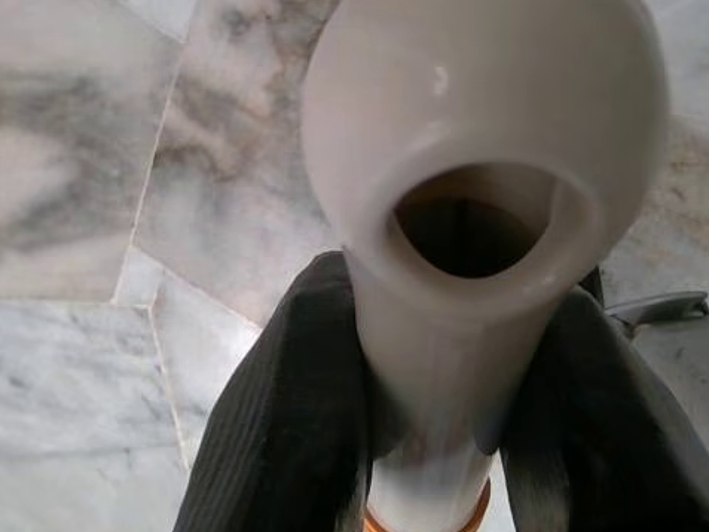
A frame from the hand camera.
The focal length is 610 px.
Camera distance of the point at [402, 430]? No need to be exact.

approx. 78 millimeters

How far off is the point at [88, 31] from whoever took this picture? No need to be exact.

approx. 698 millimeters

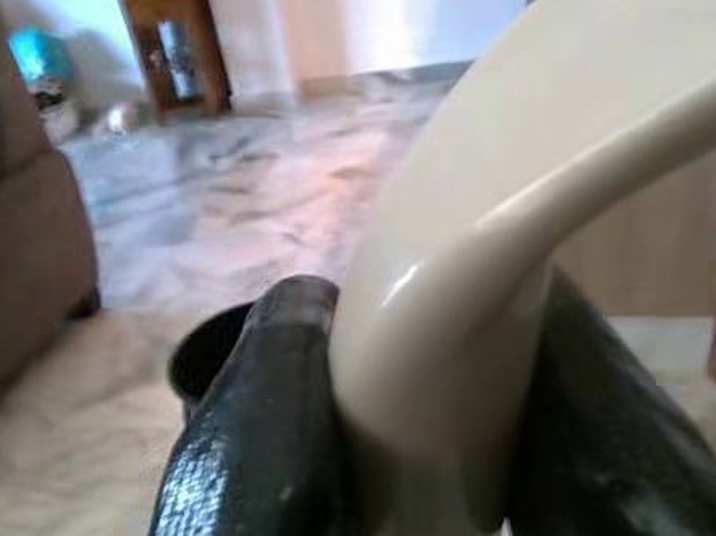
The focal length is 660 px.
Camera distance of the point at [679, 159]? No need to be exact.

approx. 84 millimeters

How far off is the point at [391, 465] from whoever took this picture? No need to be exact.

approx. 67 millimeters

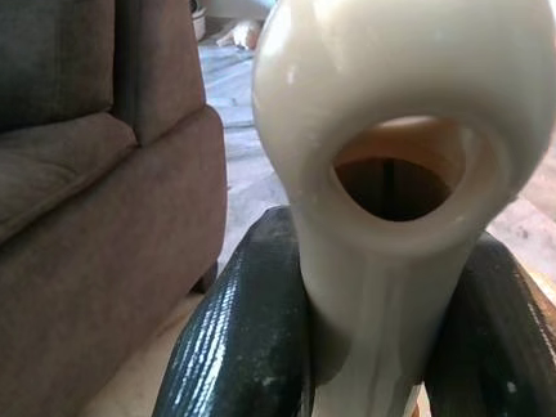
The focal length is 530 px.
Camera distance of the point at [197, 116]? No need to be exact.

approx. 1034 millimeters

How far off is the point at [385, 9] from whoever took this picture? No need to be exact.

approx. 69 millimeters

